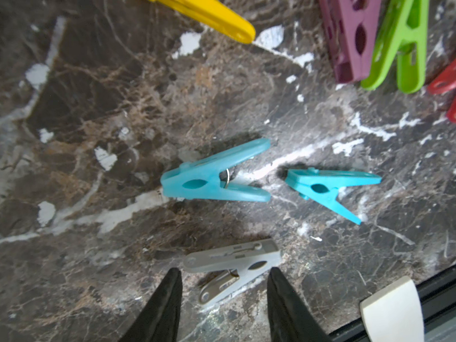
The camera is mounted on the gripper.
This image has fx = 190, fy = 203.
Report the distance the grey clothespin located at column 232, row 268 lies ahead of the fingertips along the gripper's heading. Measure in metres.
Roughly 0.010 metres.

